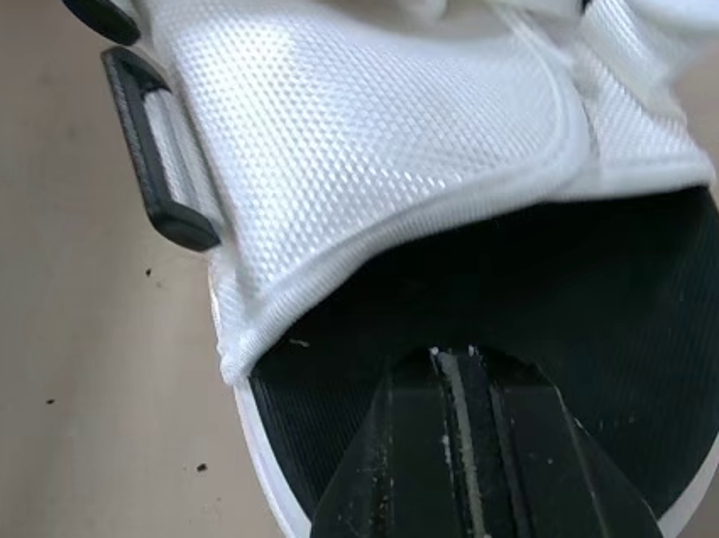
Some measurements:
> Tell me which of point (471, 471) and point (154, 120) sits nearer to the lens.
Point (471, 471) is closer to the camera.
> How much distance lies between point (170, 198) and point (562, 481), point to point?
About 2.4 in, straight-line.
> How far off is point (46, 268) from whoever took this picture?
Estimated at 6.1 in.
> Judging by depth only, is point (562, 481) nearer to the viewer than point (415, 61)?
yes
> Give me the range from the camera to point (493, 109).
3.7 in, roughly.
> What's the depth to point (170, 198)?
I'd estimate 3.6 in.
